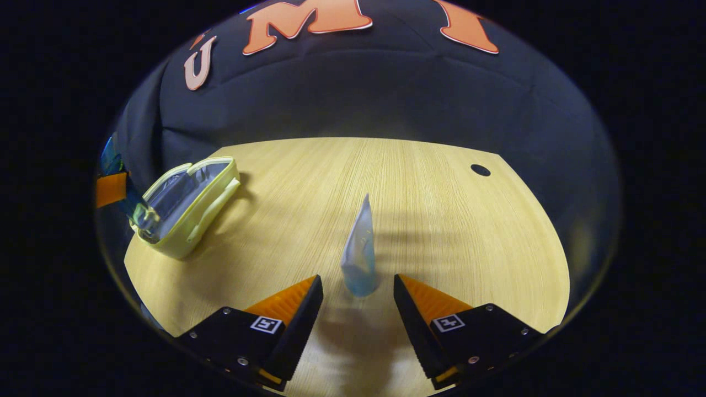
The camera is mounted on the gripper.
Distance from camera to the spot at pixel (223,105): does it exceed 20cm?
Yes
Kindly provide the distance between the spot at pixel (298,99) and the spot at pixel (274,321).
54.6cm
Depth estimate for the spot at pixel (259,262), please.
22.2cm
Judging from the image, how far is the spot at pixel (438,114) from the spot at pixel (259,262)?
54.4cm
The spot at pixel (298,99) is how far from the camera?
40.8cm
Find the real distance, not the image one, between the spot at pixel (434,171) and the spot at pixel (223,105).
72.8cm
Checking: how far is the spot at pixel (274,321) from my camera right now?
6.8cm
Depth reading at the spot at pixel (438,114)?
38.1cm
